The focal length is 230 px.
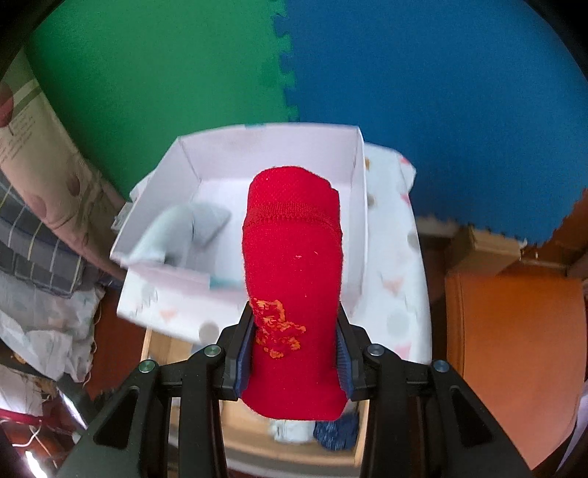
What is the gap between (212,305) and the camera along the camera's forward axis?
292mm

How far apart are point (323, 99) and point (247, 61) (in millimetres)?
160

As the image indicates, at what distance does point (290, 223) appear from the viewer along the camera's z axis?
86mm

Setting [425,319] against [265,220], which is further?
[425,319]

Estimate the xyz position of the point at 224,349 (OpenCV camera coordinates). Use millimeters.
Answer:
(-26, 38, 78)

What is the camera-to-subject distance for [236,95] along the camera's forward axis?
361mm

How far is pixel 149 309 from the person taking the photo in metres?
0.296

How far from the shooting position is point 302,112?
38.4 centimetres

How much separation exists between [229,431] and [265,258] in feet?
1.362

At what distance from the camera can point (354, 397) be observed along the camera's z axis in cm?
6.2

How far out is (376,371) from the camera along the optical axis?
6.7 cm

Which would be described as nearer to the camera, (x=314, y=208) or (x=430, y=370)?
(x=430, y=370)

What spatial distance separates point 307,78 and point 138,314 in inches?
19.48

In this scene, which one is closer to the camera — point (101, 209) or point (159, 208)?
point (159, 208)

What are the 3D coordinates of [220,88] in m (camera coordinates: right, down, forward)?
(-0.140, -0.321, 0.346)

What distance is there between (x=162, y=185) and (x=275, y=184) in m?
0.289

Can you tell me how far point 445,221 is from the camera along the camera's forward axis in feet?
1.829
